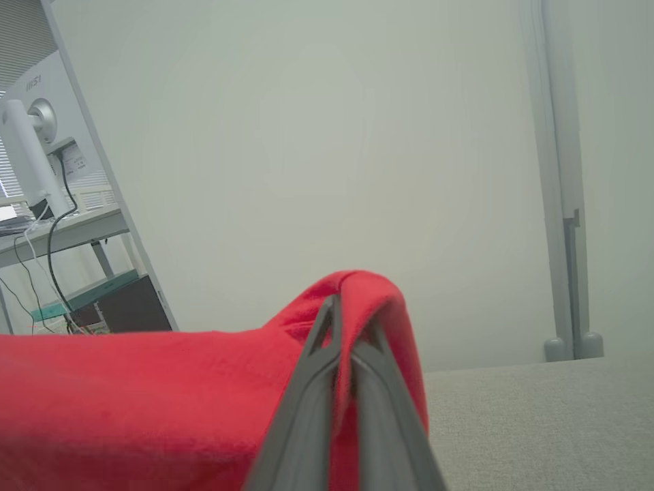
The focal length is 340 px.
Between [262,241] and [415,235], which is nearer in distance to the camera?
[415,235]

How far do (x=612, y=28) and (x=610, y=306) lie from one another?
1.592ft

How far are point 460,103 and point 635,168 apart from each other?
32.0cm

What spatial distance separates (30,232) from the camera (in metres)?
1.132

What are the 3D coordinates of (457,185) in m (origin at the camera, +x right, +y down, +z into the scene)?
(0.254, -0.115, 0.654)

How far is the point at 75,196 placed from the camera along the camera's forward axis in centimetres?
117.8

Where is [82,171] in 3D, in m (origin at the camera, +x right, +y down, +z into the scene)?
(-0.817, -0.245, 1.166)

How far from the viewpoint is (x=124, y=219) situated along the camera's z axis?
1026 millimetres

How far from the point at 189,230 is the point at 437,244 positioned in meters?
0.608

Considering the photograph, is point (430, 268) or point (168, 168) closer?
point (430, 268)

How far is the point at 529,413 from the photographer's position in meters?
0.336

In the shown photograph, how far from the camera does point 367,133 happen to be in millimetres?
685

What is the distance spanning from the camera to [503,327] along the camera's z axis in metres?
0.688

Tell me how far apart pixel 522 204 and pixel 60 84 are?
132.6cm

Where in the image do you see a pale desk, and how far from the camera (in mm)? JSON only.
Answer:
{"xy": [43, 235], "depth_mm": 1090}

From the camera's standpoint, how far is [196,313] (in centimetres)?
94.1

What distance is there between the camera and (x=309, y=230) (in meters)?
0.773

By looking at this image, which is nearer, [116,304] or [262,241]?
[262,241]
